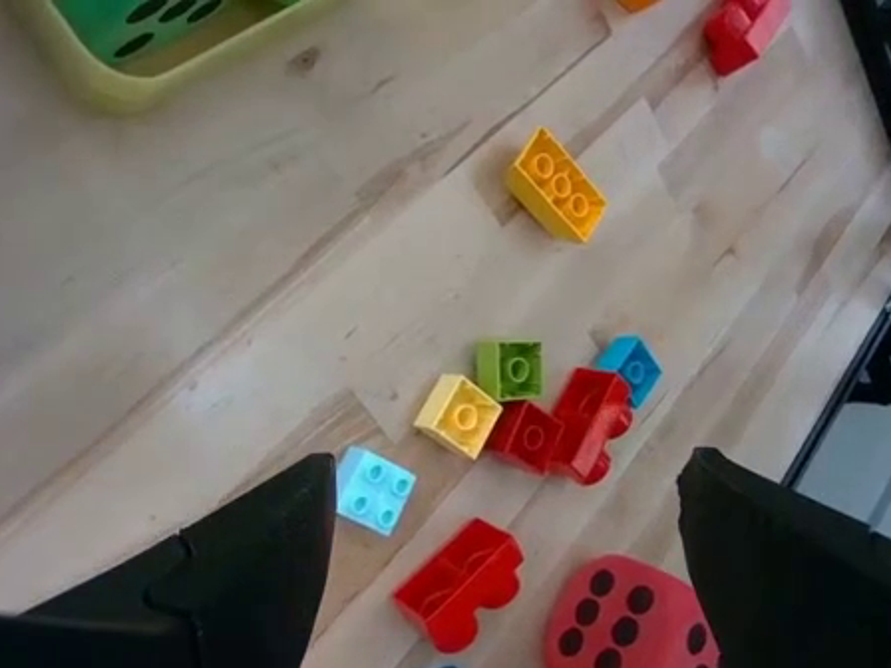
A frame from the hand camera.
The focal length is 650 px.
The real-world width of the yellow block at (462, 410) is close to 4 centimetres.
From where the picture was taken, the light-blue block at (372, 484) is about 30 centimetres away.
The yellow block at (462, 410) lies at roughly 33 centimetres from the camera.
